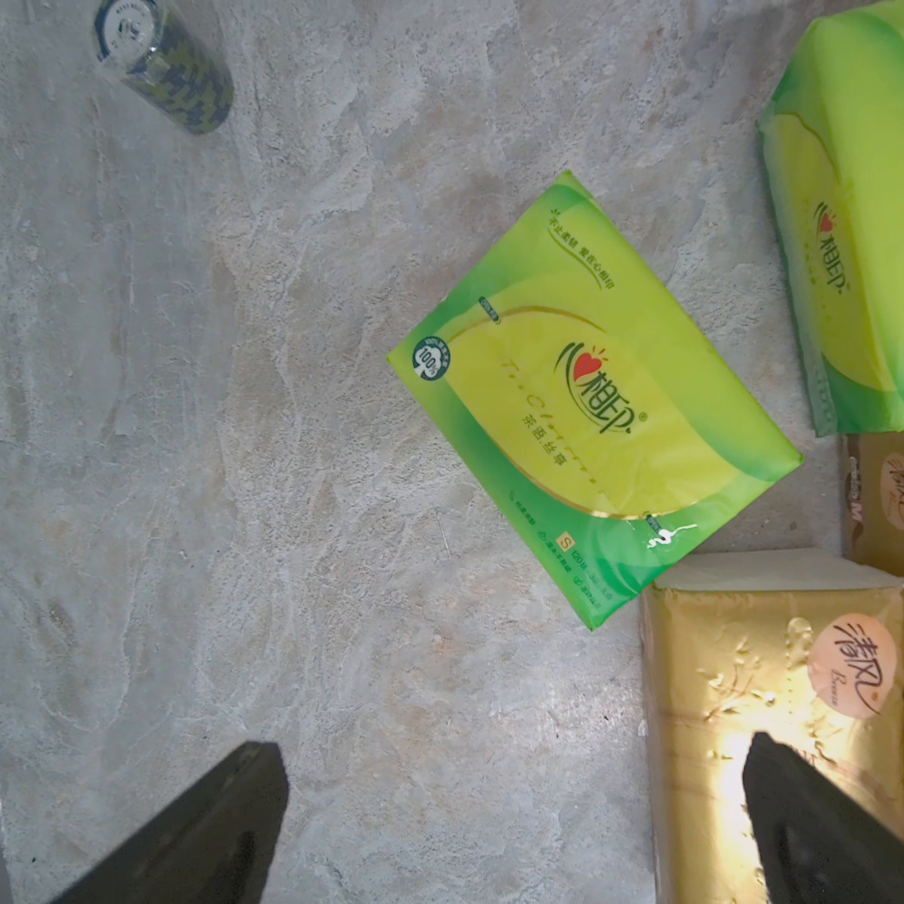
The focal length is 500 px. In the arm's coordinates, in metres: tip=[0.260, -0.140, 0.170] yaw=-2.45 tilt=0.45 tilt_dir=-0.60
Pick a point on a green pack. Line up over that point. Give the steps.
Green pack: at (573, 384)
Spot straight below the gripper: (561, 568)
Offset right in the image ~ 0.008 m
Offset up in the image ~ 0.077 m
Image right, in the arm's axes = (cos(yaw), sin(yaw)) = (cos(-2.45), sin(-2.45)) = (-0.770, -0.638)
Image up, in the arm's axes = (-sin(yaw), cos(yaw)) = (0.638, -0.770)
Move = offset right * image right + offset up * image up = 0.008 * (-0.770, -0.638) + 0.077 * (0.638, -0.770) = (0.043, -0.064) m
New position = tip + move = (0.260, -0.140) + (0.043, -0.064) = (0.303, -0.204) m
Length of the move = sqrt(0.043**2 + (-0.064)**2) = 0.077 m
Lined up already (within 0.02 m)? 0.077 >= 0.02, so no
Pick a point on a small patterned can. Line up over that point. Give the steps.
Small patterned can: at (152, 54)
Spot straight below the gripper: (561, 568)
Offset right in the image ~ -0.180 m
Offset up in the image ~ 0.223 m
Image right, in the arm's axes = (cos(yaw), sin(yaw)) = (cos(-2.45), sin(-2.45)) = (-0.770, -0.638)
Image up, in the arm's axes = (-sin(yaw), cos(yaw)) = (0.638, -0.770)
Move = offset right * image right + offset up * image up = -0.180 * (-0.770, -0.638) + 0.223 * (0.638, -0.770) = (0.281, -0.057) m
New position = tip + move = (0.260, -0.140) + (0.281, -0.057) = (0.541, -0.197) m
Length of the move = sqrt(0.281**2 + (-0.057)**2) = 0.287 m
Lined up already (within 0.02 m)? 0.287 >= 0.02, so no
